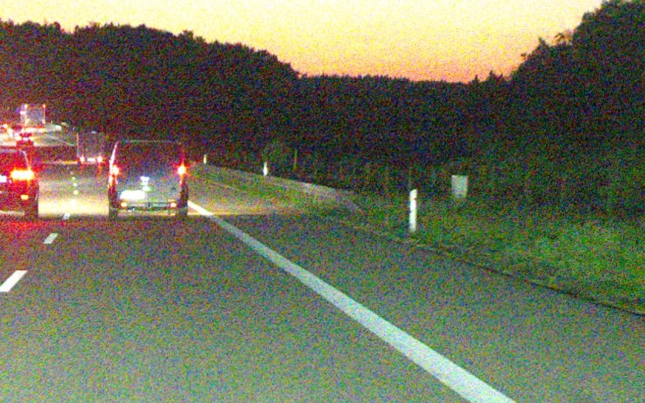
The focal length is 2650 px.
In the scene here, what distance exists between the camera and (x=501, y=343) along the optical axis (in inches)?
927

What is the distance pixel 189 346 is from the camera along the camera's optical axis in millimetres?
22495

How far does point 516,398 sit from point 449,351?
4.28m

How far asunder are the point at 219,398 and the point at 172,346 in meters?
5.09

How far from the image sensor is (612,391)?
18.8 m

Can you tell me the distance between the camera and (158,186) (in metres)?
63.4

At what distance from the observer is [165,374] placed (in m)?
19.6

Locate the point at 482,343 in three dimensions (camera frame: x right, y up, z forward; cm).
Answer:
(142, -124, 2357)

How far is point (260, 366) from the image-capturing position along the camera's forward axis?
805 inches

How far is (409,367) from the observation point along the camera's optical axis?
20676 mm

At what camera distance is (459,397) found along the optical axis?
18037mm

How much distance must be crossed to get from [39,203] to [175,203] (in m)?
3.51

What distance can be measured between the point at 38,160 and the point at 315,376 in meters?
42.7

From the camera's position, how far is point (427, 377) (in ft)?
64.5

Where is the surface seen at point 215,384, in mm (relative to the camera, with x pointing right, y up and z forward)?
(-758, -1284, 18707)

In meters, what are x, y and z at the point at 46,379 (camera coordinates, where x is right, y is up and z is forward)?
(-1.95, -1.25, 18.72)
